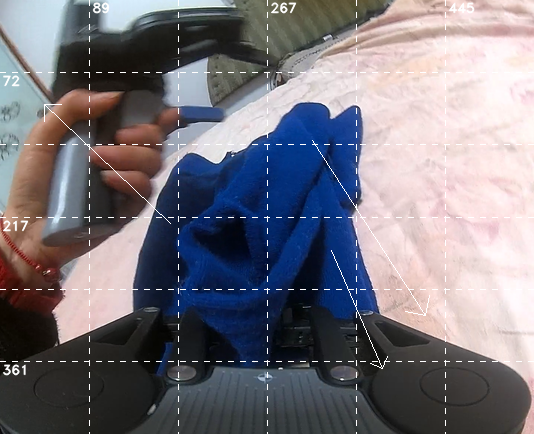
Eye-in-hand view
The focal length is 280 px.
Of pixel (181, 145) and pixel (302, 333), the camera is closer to pixel (302, 333).
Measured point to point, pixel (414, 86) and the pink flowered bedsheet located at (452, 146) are 12.5 cm apart.
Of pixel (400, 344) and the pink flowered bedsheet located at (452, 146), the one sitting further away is the pink flowered bedsheet located at (452, 146).
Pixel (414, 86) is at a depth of 23.9 cm.
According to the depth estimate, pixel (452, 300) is 9.6 cm from the camera.
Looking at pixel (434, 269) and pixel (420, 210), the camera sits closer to pixel (434, 269).
